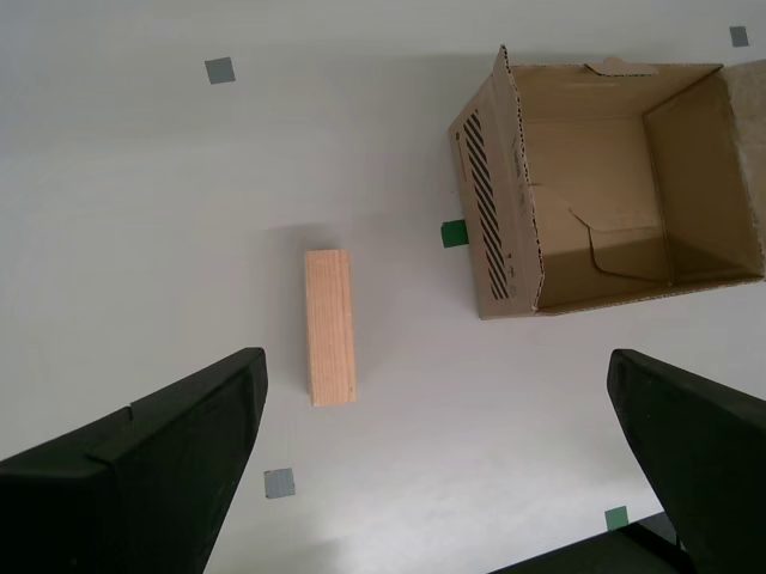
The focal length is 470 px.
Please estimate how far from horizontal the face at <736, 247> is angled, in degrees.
89
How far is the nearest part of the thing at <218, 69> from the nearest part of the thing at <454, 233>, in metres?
0.239
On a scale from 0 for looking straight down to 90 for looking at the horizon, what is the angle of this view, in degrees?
12
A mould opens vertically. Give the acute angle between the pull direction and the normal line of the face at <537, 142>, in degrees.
3
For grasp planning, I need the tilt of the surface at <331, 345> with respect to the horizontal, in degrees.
4
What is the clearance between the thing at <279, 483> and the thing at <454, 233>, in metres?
0.254
